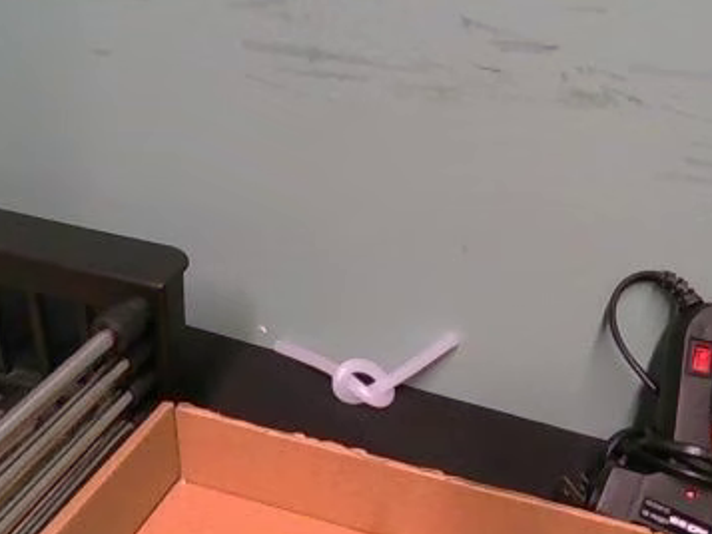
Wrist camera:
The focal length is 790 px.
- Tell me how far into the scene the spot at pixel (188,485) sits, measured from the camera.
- It's roughly 0.335 metres from the lens.
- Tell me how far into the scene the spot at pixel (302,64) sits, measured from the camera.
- It's roughly 0.349 metres from the lens.
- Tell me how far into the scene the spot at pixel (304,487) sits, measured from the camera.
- It's roughly 0.315 metres from the lens.
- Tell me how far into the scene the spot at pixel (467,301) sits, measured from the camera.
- It's roughly 0.367 metres from the lens.
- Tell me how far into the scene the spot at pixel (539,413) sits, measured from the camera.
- It's roughly 0.380 metres from the lens.
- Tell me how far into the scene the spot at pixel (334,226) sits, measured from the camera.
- It's roughly 0.379 metres from the lens.
